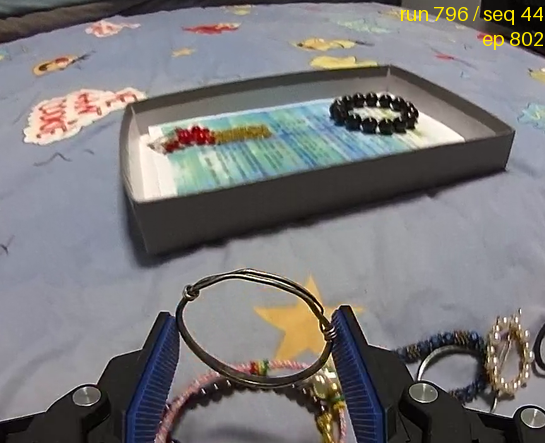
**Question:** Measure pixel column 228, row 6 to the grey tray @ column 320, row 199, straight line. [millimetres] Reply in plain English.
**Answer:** The direct distance between pixel column 228, row 6 and the grey tray @ column 320, row 199 works out to 1080 mm.

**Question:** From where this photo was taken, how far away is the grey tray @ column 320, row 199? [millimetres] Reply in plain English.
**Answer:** The distance from the camera to the grey tray @ column 320, row 199 comes out to 234 mm.

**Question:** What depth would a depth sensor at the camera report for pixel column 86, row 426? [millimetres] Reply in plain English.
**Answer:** The distance between the lens and pixel column 86, row 426 is 63 mm.

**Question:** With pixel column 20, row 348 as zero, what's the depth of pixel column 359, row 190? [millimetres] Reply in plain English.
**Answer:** Along the optical axis, pixel column 359, row 190 lies beyond pixel column 20, row 348 by 93 mm.

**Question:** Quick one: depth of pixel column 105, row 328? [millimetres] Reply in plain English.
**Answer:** The photo places pixel column 105, row 328 at a depth of 171 mm.

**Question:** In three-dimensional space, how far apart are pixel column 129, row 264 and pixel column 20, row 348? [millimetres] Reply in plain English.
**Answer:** Going straight from pixel column 129, row 264 to pixel column 20, row 348 covers 83 mm.

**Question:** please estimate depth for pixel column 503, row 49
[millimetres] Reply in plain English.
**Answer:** The depth of pixel column 503, row 49 is 743 mm.

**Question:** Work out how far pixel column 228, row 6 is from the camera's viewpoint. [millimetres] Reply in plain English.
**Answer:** The distance between the lens and pixel column 228, row 6 is 1077 mm.

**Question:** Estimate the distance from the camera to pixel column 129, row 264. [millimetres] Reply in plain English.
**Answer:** Relative to the camera, pixel column 129, row 264 sits at a depth of 216 mm.

